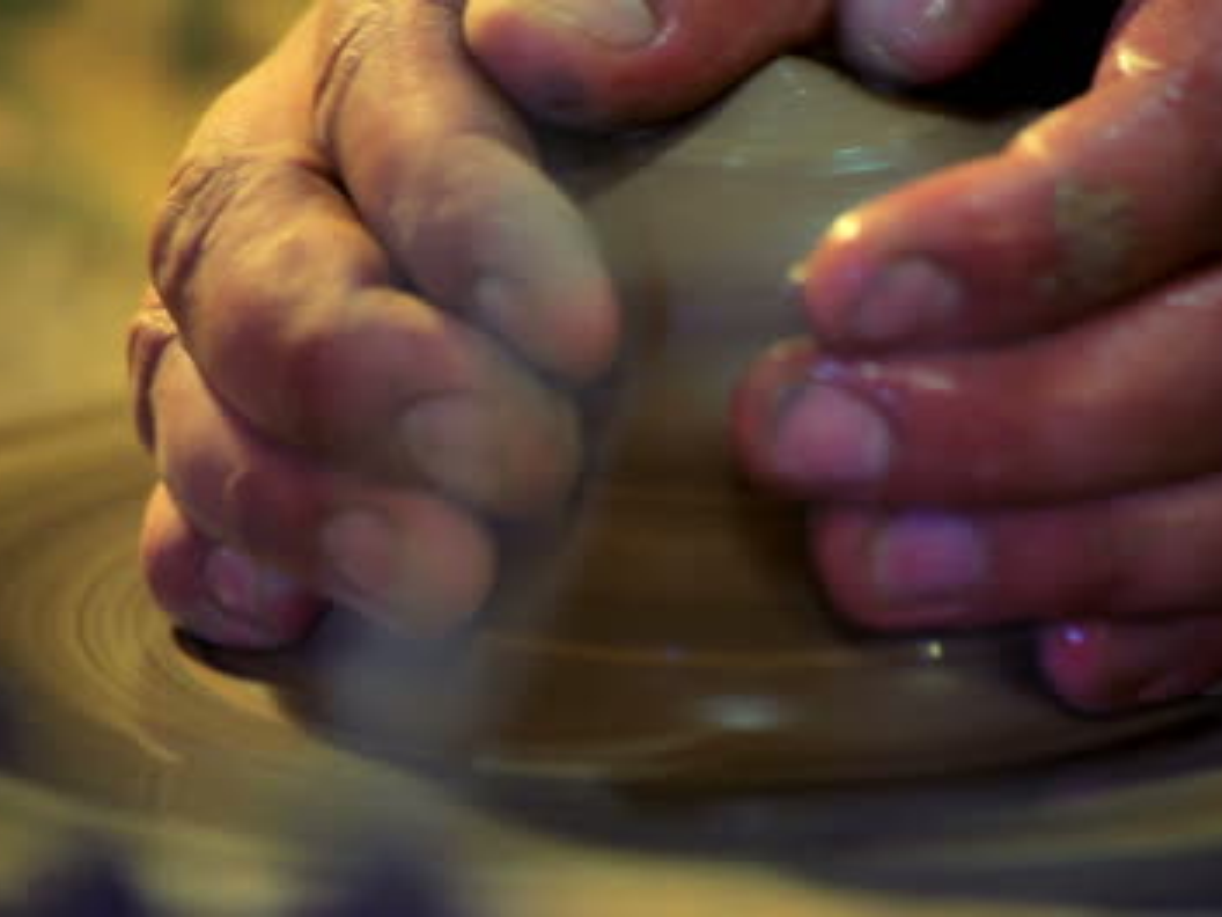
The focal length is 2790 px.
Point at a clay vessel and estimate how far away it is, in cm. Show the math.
Pixel: (678, 512)
Opposite edges: (699, 776), (768, 67)
Span in pixels = √((768 - 699)² + (776 - 67)²) = 712 px
True span ≈ 9.5 cm
Distance = focal length × true span / span in pixels = 2790 × 9.5 / 712 = 37.2 cm
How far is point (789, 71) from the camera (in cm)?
38.4
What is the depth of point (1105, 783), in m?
0.351
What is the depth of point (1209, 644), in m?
0.380
